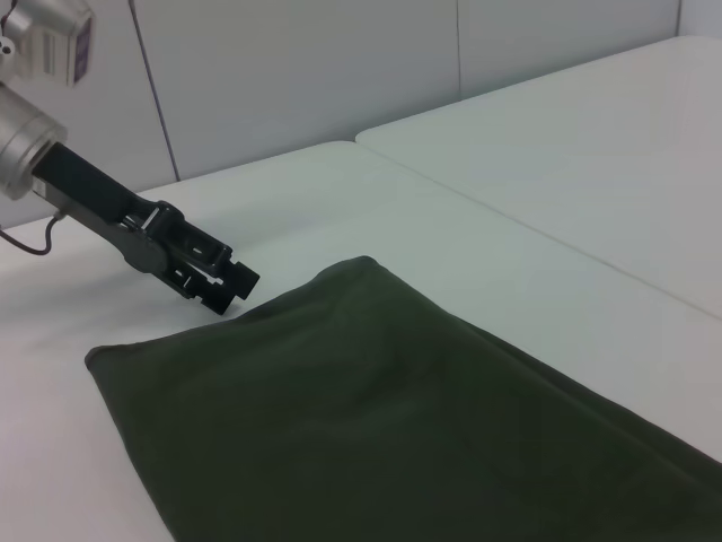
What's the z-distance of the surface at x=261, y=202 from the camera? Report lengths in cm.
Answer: 67.4 cm
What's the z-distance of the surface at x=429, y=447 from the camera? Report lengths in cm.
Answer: 35.4 cm
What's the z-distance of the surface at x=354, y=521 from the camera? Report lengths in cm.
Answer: 31.9 cm
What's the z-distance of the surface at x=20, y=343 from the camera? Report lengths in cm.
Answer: 49.3 cm
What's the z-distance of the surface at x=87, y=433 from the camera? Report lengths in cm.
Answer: 39.8 cm
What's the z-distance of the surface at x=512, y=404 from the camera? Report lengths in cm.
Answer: 37.6 cm
